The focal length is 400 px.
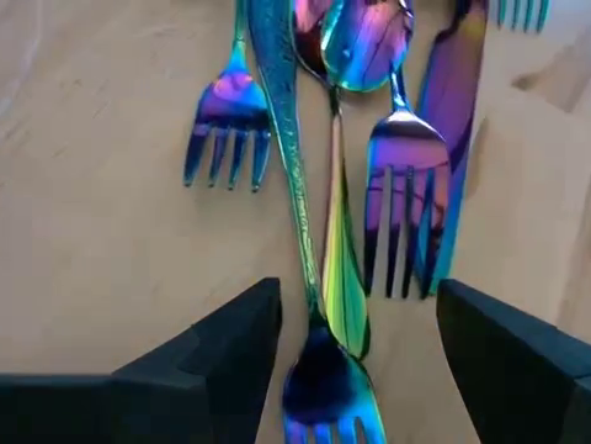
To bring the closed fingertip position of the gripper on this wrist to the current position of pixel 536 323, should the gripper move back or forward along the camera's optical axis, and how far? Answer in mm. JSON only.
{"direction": "back", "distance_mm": 35}

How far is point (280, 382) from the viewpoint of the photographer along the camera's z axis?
3.92 inches

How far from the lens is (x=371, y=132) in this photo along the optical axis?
0.127 metres

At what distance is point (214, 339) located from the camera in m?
0.069

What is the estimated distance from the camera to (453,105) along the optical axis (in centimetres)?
13.0

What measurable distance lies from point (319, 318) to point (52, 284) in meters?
0.068

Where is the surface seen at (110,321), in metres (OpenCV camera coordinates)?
(-0.046, 0.024, 0.100)

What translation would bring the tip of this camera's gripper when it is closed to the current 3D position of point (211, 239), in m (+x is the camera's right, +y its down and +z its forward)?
(-0.037, -0.015, 0.001)

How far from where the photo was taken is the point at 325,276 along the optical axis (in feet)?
0.354

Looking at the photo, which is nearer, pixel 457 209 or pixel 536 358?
pixel 536 358

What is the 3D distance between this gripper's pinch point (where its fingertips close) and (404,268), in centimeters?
1.8

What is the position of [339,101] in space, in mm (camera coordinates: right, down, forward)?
(14, -39, 129)

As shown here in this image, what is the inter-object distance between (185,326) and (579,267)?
11.8 centimetres

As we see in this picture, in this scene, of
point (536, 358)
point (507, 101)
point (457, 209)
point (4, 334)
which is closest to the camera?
point (536, 358)

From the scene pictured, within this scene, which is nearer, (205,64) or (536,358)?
(536,358)

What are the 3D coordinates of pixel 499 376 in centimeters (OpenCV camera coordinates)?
(3.4, 2.6, 6.4)

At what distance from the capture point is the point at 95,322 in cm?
9.9

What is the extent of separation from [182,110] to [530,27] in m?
0.137

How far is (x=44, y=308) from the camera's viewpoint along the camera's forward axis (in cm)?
9.9

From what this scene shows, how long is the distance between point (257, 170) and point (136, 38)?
0.061 m

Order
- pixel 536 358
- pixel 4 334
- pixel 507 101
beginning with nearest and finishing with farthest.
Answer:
pixel 536 358
pixel 4 334
pixel 507 101

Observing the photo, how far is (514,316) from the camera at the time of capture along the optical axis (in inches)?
2.99

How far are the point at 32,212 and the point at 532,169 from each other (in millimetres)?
151

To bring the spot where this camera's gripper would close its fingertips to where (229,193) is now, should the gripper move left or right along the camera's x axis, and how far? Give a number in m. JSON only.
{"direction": "left", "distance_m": 0.033}

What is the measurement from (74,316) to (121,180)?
0.123 ft

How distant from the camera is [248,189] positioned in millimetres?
116

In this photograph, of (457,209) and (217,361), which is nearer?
(217,361)
